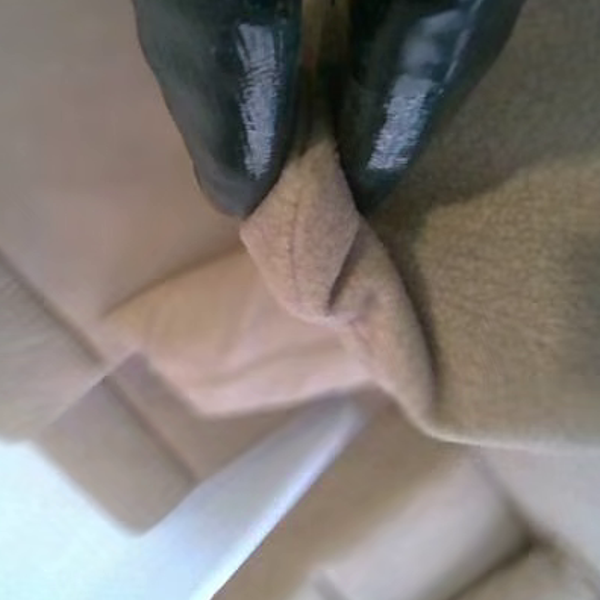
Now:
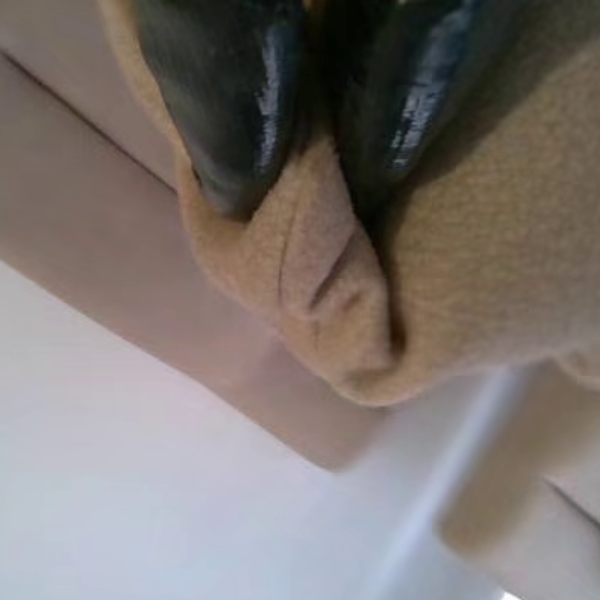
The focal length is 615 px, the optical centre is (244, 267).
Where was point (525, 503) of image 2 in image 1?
[300, 596]
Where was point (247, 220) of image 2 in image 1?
moved
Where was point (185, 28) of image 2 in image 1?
on the gripper
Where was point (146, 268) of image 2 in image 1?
out of view
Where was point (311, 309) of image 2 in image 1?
moved
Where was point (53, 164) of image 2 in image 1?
out of view
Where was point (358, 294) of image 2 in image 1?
moved
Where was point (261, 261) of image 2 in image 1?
moved
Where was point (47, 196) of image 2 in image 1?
out of view
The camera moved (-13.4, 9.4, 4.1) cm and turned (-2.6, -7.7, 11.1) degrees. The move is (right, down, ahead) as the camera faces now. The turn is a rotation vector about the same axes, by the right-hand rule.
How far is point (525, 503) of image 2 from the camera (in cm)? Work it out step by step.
In image 1: (300, 596)
Lens distortion: small
Without the rotation = (300, 596) rotated by (2.6, 7.7, -11.1) degrees = (443, 545)
Disparity in x = 443 - 525 = -82 px
Pixels from centre = 443 - 244 = 199 px
Depth = (focal length · move right - pixels from centre · move ahead) / disparity = (615 · (-13.4) - 199 · 4.1) / (-82) = (-8241 - 815.9) / (-82) = -9056.9 / (-82) = 110.4 cm
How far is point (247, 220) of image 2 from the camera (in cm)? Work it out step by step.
In image 1: it moved, so can't triangulate
Depth by eye ≈ 8.6 cm
